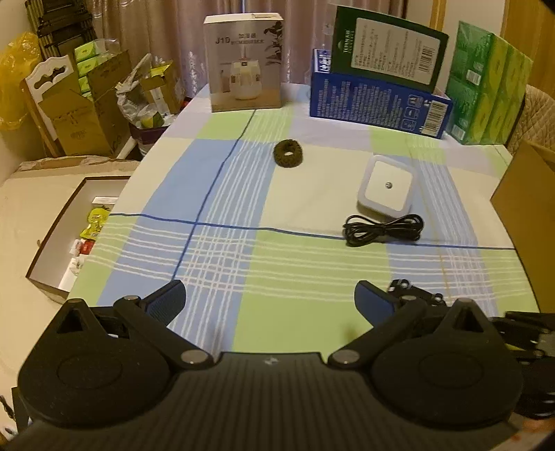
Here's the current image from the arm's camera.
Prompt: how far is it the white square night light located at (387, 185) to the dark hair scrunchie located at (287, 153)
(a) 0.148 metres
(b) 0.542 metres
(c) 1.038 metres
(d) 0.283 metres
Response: a

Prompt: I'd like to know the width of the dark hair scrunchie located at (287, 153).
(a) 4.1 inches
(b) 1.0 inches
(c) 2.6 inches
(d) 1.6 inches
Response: d

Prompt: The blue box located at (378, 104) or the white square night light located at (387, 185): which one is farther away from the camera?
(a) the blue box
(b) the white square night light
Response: a

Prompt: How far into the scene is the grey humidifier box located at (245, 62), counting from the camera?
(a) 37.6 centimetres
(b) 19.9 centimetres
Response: a

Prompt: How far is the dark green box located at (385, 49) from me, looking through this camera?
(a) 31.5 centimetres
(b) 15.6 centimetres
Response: a

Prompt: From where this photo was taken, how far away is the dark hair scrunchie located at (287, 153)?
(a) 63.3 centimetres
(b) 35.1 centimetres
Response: b

